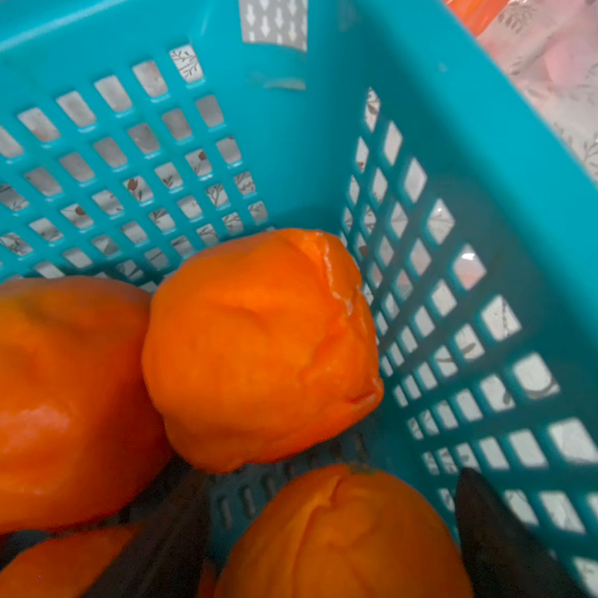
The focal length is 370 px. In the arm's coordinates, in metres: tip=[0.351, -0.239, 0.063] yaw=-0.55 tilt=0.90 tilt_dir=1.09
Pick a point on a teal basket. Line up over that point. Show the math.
Teal basket: at (547, 232)
Spot straight below the gripper: (343, 477)
Gap right in the picture ≈ 0.038 m
Gap up in the picture ≈ 0.034 m
Picture right, in the arm's axes = (cos(yaw), sin(yaw)) = (cos(-0.55), sin(-0.55)) = (0.853, -0.523)
Picture up, in the arm's axes = (-sin(yaw), cos(yaw)) = (0.523, 0.853)
Move = gap right × picture right + gap up × picture up = 0.038 × (0.853, -0.523) + 0.034 × (0.523, 0.853) = (0.050, 0.009) m
Goal = tip + move = (0.351, -0.239) + (0.050, 0.009) = (0.401, -0.230) m
Distance to move = √(0.050² + 0.009²) = 0.051 m
Lined up already (within 0.02 m)? 0.051 ≥ 0.02, so no
